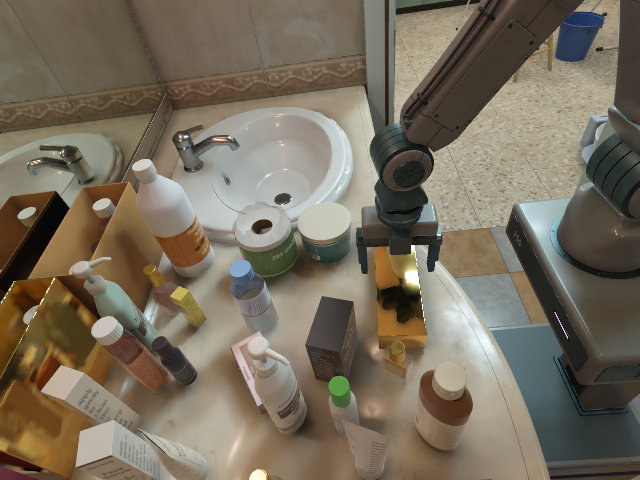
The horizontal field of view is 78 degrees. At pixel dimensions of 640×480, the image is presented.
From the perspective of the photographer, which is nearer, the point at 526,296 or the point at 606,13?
the point at 526,296

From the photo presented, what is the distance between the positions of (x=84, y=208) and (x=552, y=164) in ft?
7.564

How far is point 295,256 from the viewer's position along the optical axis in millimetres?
788

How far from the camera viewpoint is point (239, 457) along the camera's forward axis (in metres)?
0.570

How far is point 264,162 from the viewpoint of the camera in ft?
3.934

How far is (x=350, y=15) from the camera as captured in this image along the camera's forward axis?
1.132 metres

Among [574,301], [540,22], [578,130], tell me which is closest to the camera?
[540,22]

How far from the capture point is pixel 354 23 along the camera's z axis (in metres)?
1.148

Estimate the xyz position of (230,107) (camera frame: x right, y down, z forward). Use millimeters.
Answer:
(-292, -433, 1292)

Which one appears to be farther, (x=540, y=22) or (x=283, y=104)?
(x=283, y=104)

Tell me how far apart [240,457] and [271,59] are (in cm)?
108.3

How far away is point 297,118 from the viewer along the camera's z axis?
1.162 metres

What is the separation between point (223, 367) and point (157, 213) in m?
0.286

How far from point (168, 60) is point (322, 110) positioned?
1.627ft

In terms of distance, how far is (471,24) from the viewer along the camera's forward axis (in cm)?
40.9

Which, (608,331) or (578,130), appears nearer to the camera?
(608,331)

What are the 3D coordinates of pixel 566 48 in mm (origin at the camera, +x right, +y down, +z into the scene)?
(1812, -1408, 2910)

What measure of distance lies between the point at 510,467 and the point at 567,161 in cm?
217.1

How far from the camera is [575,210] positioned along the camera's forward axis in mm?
679

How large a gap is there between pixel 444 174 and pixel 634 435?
4.961ft

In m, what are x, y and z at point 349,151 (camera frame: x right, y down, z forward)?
(0.076, -0.227, 1.018)

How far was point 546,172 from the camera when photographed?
2178 mm

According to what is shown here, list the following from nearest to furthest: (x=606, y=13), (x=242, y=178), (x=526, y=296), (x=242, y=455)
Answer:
(x=242, y=455)
(x=242, y=178)
(x=526, y=296)
(x=606, y=13)
